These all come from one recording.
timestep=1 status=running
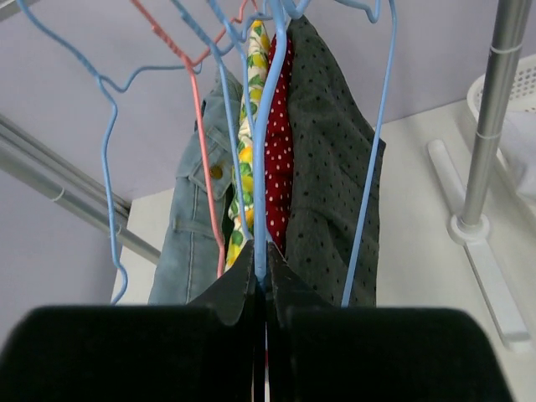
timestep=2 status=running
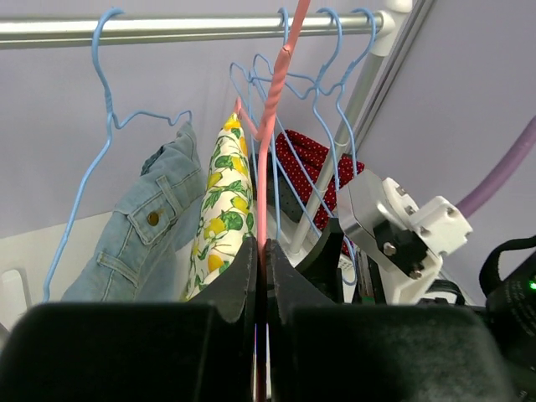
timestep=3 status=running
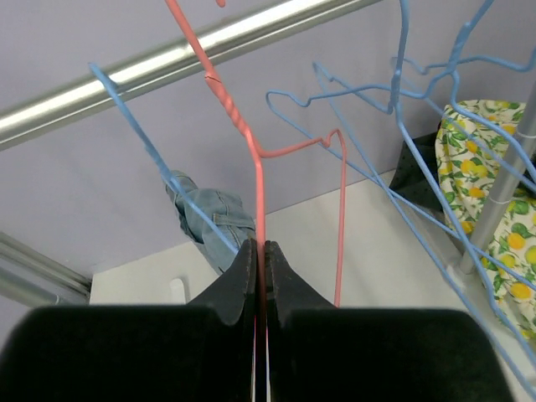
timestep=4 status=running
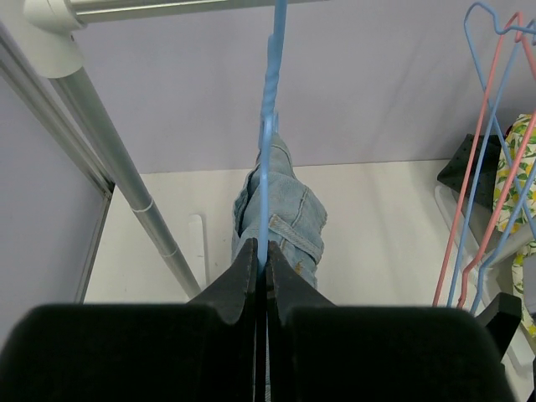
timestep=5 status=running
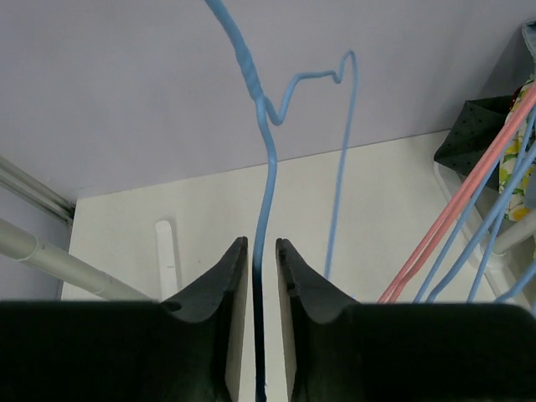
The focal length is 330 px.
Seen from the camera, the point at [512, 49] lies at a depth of 50 cm.
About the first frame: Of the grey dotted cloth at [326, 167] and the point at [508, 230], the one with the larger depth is the point at [508, 230].
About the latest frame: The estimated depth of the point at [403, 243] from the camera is 56 cm.
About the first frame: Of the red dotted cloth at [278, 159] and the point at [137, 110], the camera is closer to the red dotted cloth at [278, 159].
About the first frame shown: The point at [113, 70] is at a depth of 57 cm.
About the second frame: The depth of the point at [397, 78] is 86 cm.
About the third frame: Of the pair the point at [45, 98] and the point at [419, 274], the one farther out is the point at [419, 274].
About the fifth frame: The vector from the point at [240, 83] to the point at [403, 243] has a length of 38 cm.
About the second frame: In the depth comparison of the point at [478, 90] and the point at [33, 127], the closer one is the point at [33, 127].
